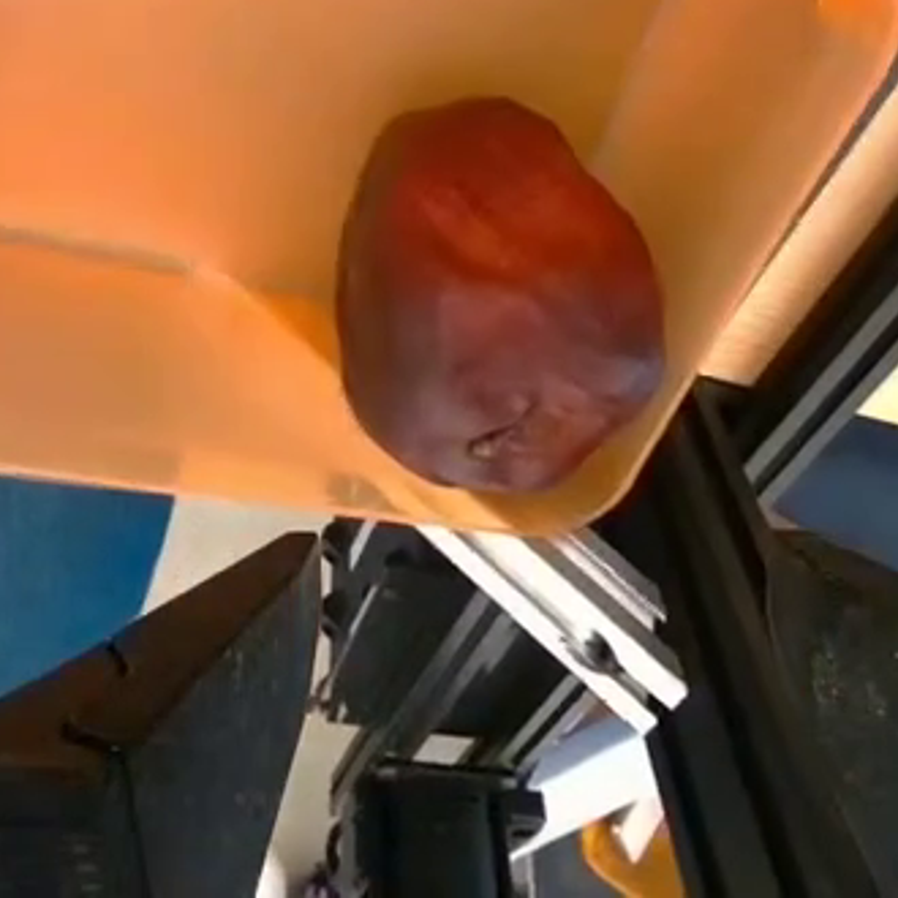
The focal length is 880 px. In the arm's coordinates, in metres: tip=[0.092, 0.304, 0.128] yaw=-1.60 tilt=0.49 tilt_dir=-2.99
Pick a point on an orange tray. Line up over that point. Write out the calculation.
Orange tray: at (126, 164)
Going straight down, the gripper lands at: (477, 215)
Gap right in the picture: about -0.075 m
Gap up in the picture: about -0.017 m, ignoring height (the point only appears above the landing spot because of the viewpoint)
Picture right, in the arm's axes = (cos(yaw), sin(yaw)) = (cos(-1.60), sin(-1.60)) = (-0.029, -1.000)
Picture up, in the arm's axes = (-sin(yaw), cos(yaw)) = (1.000, -0.029)
Move = gap right * picture right + gap up * picture up = -0.075 * (-0.029, -1.000) + (-0.017) * (1.000, -0.029) = (-0.015, 0.075) m
Goal = tip + move = (0.092, 0.304) + (-0.015, 0.075) = (0.077, 0.379) m
Length of the move = sqrt((-0.015)^2 + 0.075^2) = 0.076 m
Lined up already (within 0.02 m)? 0.076 >= 0.02, so no
